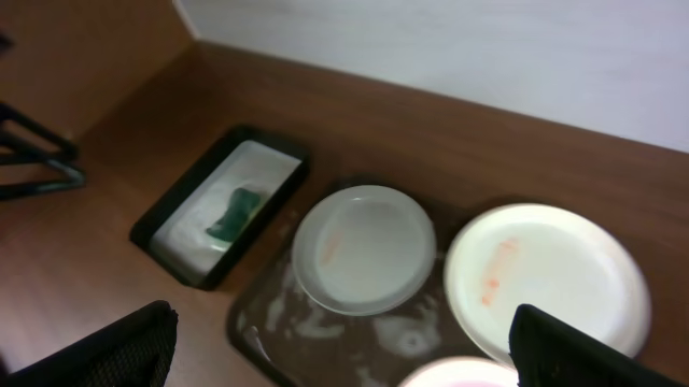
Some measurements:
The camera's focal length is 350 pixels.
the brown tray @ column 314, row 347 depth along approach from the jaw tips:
0.230 m
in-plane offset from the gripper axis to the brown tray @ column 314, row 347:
0.033 m left / 0.271 m down
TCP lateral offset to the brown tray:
0.033 m left
